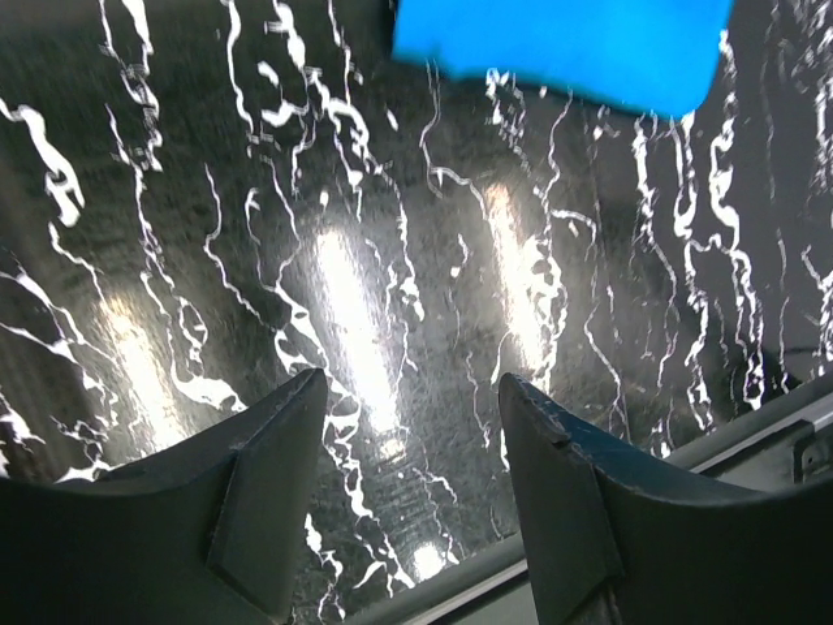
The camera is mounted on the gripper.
L/R of the blue cloth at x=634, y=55 w.r.t. gripper = right
forward distance from fingertips along the tool axis to the blue cloth = 0.237 m
